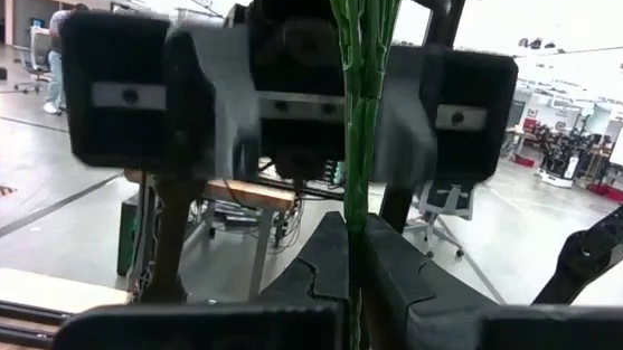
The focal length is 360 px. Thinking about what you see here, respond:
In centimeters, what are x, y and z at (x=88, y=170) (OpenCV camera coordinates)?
(-222.4, -4.7, 367.4)

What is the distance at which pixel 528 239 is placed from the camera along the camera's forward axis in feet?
13.669

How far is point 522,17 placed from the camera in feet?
14.062

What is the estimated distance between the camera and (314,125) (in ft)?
0.557

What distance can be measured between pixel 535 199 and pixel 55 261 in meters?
5.593

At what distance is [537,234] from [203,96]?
5.161 m

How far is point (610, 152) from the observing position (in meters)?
4.584

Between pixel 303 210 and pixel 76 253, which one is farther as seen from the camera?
pixel 303 210

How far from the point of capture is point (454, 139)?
0.167 meters

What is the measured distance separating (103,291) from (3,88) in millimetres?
6202

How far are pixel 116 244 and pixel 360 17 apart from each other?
113.07 inches

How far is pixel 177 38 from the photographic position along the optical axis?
136 mm

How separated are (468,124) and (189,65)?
0.124 meters

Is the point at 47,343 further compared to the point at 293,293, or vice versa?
the point at 293,293

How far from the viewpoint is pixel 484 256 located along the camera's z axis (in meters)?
3.549

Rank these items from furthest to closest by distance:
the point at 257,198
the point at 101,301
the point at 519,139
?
the point at 519,139 → the point at 257,198 → the point at 101,301

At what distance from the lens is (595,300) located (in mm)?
2999

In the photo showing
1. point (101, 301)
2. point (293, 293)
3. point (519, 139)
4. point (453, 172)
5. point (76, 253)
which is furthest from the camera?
point (519, 139)

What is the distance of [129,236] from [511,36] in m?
4.722

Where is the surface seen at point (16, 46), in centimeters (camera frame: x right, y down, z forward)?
(-396.0, -172.9, 492.1)

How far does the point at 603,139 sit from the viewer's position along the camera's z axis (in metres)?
4.583

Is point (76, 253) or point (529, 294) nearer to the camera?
point (76, 253)

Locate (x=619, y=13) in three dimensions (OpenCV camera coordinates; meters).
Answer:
(3.480, -1.822, 3.909)
